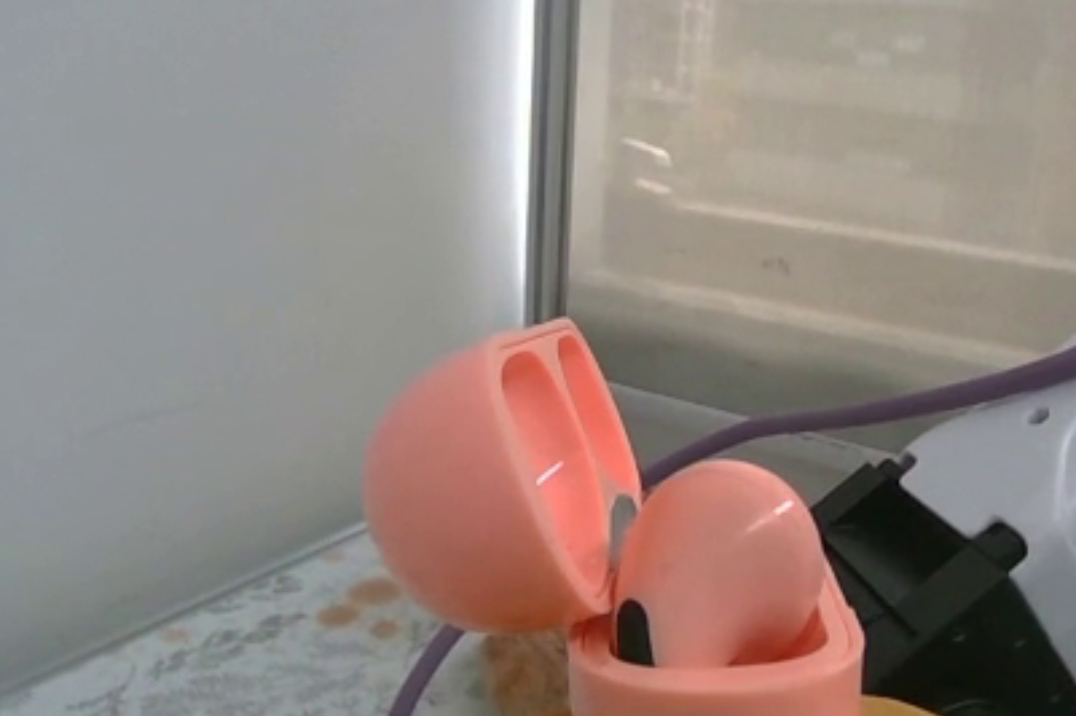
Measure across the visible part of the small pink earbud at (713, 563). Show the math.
Physical size: about 1.5 cm
Endpoints: (616, 574), (821, 552)
Size in pixels = sqrt((821 - 616)^2 + (574 - 552)^2) = 206 px
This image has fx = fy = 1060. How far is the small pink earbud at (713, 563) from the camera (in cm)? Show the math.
Distance = focal length * physical size / size in pixels = 1060 * 1.5 / 206 = 7.7 cm
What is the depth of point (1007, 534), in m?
0.253
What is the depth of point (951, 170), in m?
0.874
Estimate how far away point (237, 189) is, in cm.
76.3
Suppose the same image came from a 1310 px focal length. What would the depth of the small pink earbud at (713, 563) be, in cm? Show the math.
Distance = focal length * physical size / size in pixels = 1310 * 1.5 / 206 = 9.5 cm
